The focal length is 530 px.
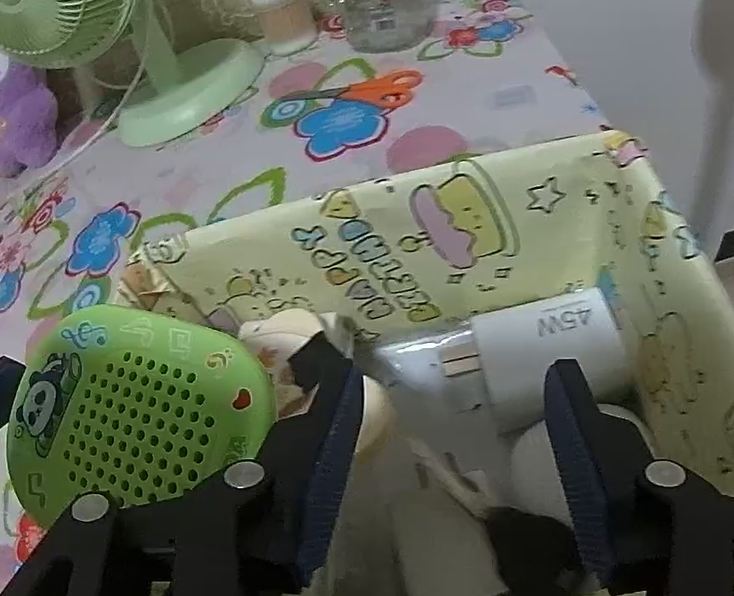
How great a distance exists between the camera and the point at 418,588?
177mm

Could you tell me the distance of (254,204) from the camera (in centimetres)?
35.3

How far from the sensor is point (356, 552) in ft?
0.63

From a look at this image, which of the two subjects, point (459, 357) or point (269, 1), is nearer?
point (459, 357)

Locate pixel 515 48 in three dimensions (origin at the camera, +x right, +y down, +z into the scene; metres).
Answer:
(0.117, -0.204, 0.384)

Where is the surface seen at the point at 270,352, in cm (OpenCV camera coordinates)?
(-3.4, 2.0, 18.6)

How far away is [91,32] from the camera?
1.148 feet

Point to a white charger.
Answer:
(547, 353)

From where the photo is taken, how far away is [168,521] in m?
0.08

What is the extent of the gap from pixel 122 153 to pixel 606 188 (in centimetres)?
46.2

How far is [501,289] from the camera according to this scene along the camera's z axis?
20.7cm

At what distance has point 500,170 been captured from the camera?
0.17 metres

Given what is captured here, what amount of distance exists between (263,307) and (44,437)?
0.10 metres

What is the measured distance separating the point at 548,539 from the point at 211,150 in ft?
1.25

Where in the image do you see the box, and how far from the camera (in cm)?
[705, 306], 11.8 cm

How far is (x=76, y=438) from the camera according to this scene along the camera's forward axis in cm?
12.7

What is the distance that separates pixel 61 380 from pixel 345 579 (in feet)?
0.41

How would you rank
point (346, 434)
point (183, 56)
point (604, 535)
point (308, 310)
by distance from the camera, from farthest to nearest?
1. point (183, 56)
2. point (308, 310)
3. point (346, 434)
4. point (604, 535)

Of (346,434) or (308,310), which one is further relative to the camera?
(308,310)
